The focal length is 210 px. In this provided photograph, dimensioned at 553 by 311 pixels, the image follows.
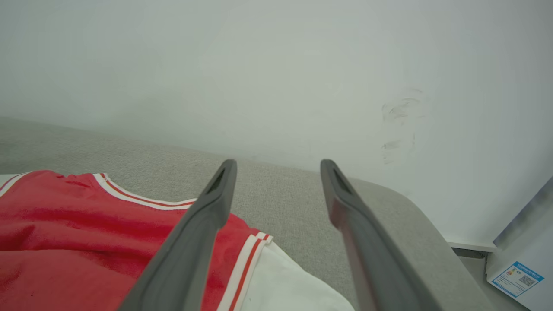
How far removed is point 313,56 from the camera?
0.460 metres

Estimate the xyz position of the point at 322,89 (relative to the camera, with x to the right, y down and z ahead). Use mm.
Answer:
(112, -150, 491)

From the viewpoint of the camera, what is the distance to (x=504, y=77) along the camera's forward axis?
0.452m

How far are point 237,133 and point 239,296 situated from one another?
0.424 metres

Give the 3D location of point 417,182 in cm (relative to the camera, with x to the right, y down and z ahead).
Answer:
(40.9, 8.4, 59.2)

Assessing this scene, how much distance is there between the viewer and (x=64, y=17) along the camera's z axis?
1.458 feet

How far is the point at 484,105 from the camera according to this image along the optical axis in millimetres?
484

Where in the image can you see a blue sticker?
(518,277)

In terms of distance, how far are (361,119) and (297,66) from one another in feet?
0.672

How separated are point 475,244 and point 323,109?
2.423ft

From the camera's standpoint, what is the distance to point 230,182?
0.093 meters

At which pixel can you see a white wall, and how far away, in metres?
(276,65), 0.472 metres

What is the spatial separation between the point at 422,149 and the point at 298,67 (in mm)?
391

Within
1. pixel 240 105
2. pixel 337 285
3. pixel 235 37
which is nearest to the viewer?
pixel 337 285

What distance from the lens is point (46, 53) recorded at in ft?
1.580

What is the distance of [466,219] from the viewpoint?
0.648m

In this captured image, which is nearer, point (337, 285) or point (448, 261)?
point (337, 285)

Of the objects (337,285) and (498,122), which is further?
(498,122)

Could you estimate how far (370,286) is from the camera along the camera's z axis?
56mm
